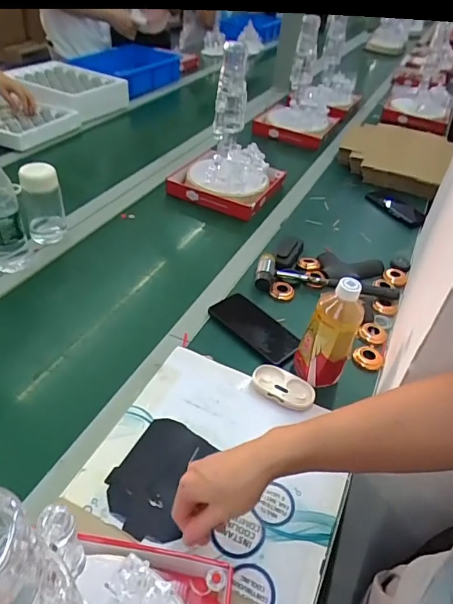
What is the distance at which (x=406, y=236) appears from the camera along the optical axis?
106.2 centimetres

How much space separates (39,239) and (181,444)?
1.784ft

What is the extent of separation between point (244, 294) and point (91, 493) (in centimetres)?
42.8

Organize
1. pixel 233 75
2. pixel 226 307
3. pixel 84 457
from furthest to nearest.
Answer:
pixel 233 75 > pixel 226 307 > pixel 84 457

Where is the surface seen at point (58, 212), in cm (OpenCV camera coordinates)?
(-35.3, -18.8, 95.2)

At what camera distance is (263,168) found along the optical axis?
43.91 inches

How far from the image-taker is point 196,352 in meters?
0.723

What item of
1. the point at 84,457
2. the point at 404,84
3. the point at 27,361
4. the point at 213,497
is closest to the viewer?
the point at 213,497

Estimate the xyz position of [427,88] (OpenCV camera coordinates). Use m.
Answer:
(0.732, -0.776, 1.649)

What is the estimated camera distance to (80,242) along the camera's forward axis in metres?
0.984

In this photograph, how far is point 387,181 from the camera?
1214mm

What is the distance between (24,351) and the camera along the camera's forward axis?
2.855ft

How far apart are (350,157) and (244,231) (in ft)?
1.471

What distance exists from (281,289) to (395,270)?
260 millimetres

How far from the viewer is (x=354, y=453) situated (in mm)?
417

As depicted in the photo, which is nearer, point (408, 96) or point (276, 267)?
point (276, 267)

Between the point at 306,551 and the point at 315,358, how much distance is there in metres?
0.251

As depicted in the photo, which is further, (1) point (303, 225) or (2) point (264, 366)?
(1) point (303, 225)

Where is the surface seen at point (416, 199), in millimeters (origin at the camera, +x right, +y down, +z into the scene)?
(505, -273, 1209)

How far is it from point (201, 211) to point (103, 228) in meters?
0.239

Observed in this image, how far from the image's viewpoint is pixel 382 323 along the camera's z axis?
0.826m

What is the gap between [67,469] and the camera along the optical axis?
57.9 cm

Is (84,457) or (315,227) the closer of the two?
(84,457)
